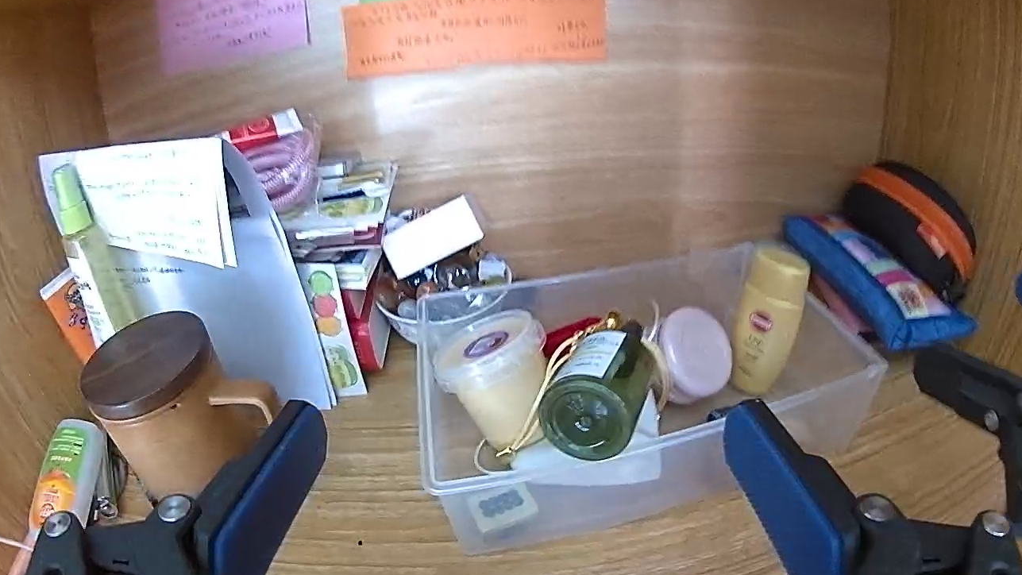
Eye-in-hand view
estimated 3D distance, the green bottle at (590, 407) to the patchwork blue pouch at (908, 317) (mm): 283
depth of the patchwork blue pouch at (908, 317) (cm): 29
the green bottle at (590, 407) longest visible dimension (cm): 6
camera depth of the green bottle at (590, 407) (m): 0.18
